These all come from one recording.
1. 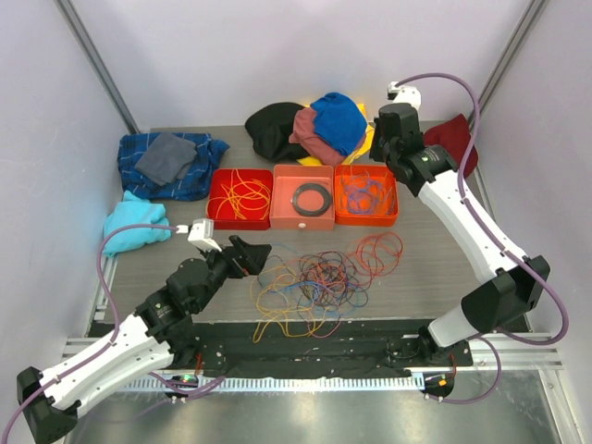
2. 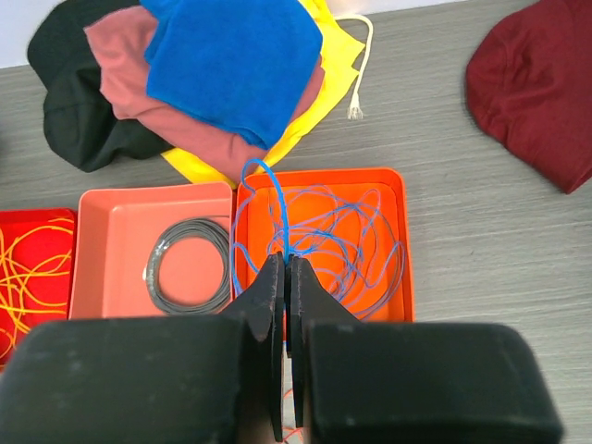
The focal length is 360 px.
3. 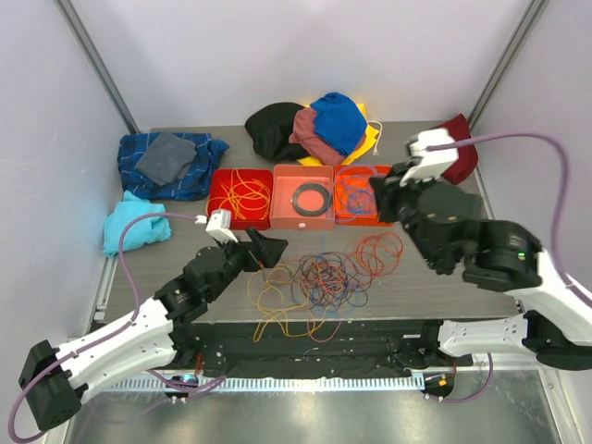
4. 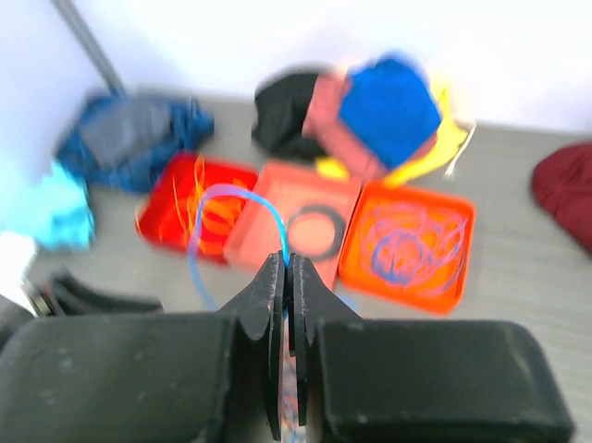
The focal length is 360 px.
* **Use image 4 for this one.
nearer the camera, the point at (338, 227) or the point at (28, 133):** the point at (338, 227)
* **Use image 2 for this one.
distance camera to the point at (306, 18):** 37.3 cm
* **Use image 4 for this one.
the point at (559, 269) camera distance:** 56.9 cm
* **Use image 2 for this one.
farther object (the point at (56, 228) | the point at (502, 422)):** the point at (56, 228)
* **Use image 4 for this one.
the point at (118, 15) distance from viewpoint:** 77.3 cm
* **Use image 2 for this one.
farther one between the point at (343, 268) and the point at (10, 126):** the point at (10, 126)
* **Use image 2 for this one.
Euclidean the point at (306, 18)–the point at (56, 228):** 40.3 cm
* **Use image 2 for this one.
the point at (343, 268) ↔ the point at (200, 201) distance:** 19.8 cm
